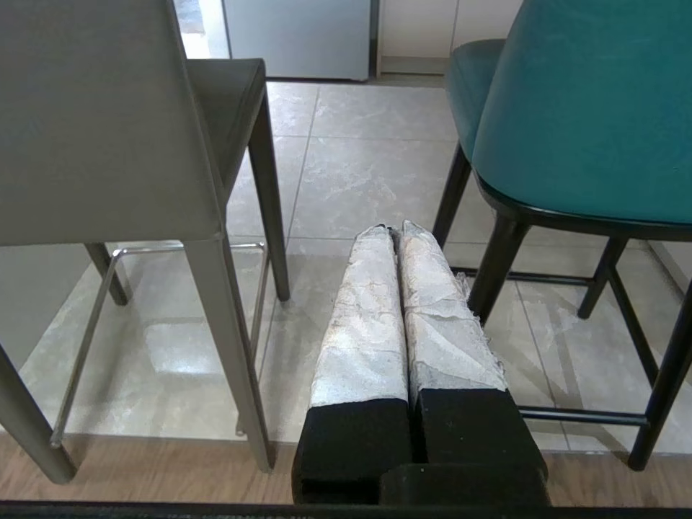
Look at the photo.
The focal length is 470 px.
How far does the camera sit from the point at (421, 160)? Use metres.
1.695 metres

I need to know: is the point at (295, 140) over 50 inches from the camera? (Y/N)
Y

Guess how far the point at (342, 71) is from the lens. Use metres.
2.175 metres

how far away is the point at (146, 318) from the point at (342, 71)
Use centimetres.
153.7 centimetres

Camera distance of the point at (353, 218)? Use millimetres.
1426 millimetres

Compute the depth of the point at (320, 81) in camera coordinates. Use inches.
86.8 inches

